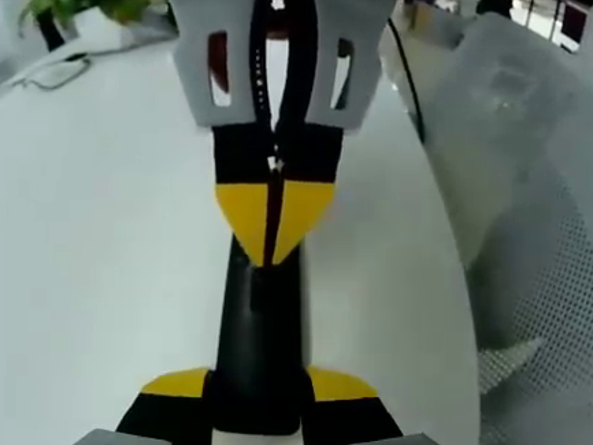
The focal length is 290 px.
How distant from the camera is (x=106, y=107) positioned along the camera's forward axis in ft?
0.957

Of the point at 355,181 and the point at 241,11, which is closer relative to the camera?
the point at 241,11

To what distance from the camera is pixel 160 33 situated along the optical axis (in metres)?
0.484

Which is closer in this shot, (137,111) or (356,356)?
(356,356)

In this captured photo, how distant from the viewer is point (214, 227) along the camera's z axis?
0.582 feet

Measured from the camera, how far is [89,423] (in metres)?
0.092

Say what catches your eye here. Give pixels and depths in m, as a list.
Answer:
- white worktop [28, 282]: 0.134 m

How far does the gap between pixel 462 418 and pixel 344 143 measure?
0.221m

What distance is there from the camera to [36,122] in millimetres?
282

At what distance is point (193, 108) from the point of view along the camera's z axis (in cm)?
8.9

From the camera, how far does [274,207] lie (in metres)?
0.125

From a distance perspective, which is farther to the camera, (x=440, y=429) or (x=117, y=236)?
(x=117, y=236)

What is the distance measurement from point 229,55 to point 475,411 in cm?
19.9

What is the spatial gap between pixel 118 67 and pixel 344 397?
56.9 centimetres

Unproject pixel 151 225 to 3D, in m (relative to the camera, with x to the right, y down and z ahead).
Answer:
(-0.095, 0.002, 0.175)

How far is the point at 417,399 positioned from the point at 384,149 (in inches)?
7.64

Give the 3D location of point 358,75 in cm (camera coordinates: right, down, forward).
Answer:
(2.4, -5.4, 9.7)

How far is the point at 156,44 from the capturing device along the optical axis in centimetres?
48.2
